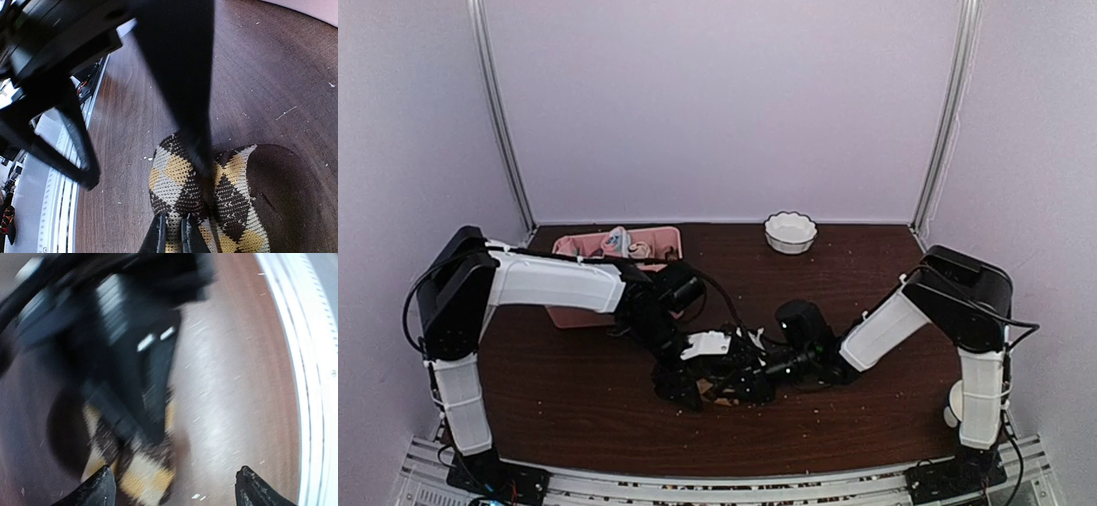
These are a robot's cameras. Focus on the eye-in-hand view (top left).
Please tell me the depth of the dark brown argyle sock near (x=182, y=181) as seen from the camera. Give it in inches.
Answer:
3.3
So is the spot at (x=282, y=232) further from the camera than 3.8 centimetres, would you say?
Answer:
Yes
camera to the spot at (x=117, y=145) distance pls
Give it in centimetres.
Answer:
19.4
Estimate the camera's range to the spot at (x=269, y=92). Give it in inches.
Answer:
4.6
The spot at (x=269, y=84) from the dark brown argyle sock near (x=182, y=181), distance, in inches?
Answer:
3.8
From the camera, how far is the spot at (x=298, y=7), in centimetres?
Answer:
12.8
